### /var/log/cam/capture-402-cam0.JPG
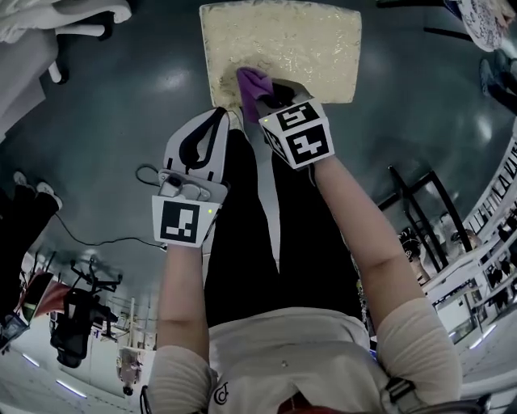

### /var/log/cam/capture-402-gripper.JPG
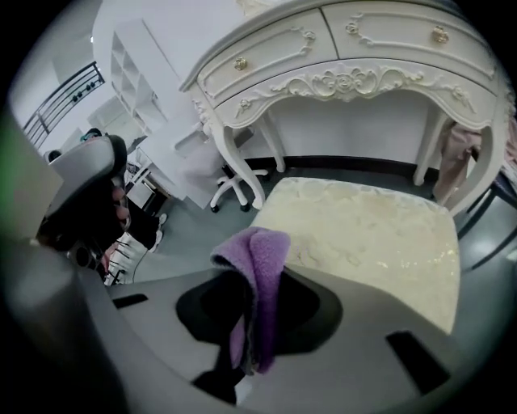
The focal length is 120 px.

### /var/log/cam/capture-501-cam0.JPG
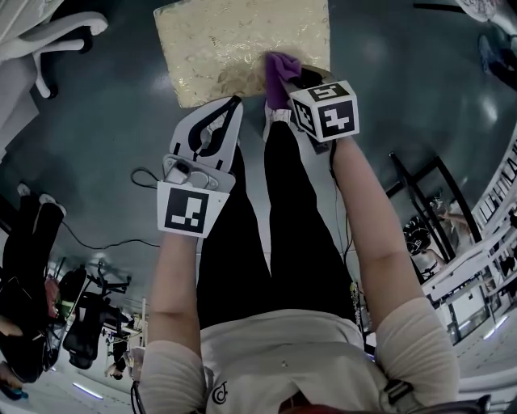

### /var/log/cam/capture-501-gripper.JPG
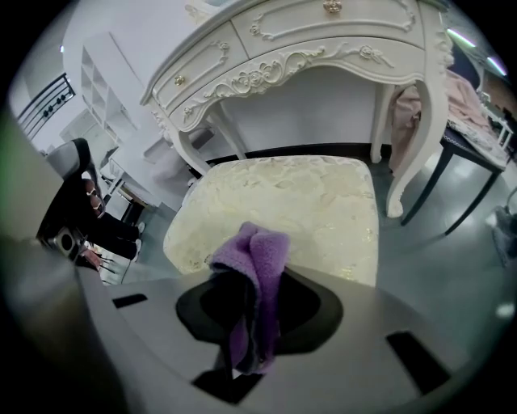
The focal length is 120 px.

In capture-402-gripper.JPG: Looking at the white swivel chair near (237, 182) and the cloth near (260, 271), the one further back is the white swivel chair.
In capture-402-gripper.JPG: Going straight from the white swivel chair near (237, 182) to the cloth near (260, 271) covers 90.4cm.
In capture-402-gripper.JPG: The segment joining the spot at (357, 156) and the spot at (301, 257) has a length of 80.8cm.
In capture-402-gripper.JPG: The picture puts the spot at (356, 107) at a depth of 41.3cm.
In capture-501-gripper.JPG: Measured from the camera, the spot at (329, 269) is 9.3cm away.
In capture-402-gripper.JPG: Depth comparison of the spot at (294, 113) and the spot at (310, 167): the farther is the spot at (310, 167).
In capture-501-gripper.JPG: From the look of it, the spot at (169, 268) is 75.0cm from the camera.
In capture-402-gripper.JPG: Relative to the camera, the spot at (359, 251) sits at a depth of 11.2cm.
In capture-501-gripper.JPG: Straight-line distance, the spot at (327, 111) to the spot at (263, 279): 80.2cm.
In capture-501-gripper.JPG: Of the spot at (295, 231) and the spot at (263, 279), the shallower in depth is the spot at (263, 279).
